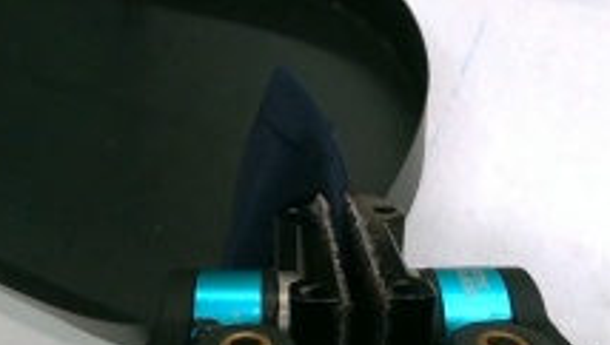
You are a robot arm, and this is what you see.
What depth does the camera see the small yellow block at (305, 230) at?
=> no small yellow block in this image
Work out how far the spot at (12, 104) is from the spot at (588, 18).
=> roughly 221 millimeters
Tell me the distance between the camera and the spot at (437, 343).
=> roughly 80 millimeters
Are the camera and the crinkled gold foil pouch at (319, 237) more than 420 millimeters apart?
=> crinkled gold foil pouch not found
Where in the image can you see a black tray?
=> (21, 109)
